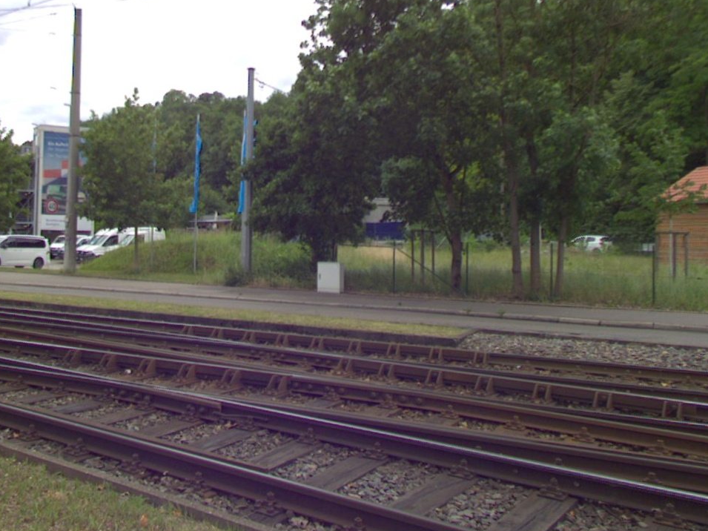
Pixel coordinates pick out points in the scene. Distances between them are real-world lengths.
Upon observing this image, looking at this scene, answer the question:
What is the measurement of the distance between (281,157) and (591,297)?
10343 millimetres

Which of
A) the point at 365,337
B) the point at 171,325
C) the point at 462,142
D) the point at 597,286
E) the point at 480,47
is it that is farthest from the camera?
the point at 462,142

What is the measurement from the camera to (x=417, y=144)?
839 inches

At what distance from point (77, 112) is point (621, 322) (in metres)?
22.4

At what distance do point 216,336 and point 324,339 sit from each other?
177 centimetres

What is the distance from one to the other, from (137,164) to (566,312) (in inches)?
723

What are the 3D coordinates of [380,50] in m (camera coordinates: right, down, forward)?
(0.65, -5.42, 19.26)

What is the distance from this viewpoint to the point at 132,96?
98.9 ft

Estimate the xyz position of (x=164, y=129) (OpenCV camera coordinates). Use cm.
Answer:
(-791, -552, 2993)

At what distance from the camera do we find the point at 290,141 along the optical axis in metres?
24.7

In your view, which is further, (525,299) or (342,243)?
(342,243)

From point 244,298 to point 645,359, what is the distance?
1361 centimetres

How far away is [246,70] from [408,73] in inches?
391

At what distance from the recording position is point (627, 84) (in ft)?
186

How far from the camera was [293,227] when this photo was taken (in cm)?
2752

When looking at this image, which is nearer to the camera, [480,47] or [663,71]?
[480,47]

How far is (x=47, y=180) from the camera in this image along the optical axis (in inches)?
2391

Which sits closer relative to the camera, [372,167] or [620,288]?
[620,288]

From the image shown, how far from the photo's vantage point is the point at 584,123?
684 inches

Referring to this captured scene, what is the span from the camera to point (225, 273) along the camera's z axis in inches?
1048

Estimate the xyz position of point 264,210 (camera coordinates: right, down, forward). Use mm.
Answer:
(-3078, -1822, 25150)

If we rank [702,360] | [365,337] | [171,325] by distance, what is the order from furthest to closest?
[171,325], [365,337], [702,360]

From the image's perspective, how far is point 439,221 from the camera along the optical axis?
23138 millimetres
